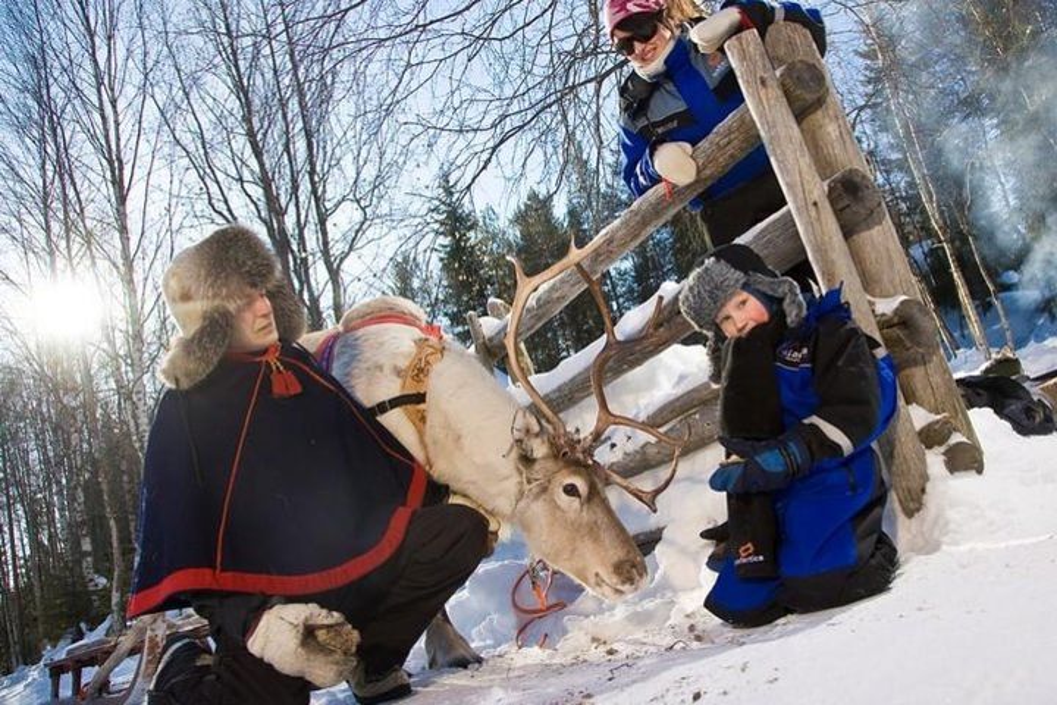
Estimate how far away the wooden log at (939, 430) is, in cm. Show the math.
Edge pixels: (920, 442), (954, 424)
Physical span ≈ 14.1 cm
Span in the image = sqrt((954 - 920)^2 + (442 - 424)^2) = 38 px
Focal length ≈ 760 px
Distance = focal length * physical span / span in the image = 760 * 14.1 / 38 = 282.0 cm
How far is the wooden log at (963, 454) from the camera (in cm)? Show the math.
Edge pixels: (942, 456), (981, 456)
Physical span ≈ 14.4 cm
Span in the image = 981 - 942 = 39 px
Distance = focal length * physical span / span in the image = 760 * 14.4 / 39 = 280.6 cm
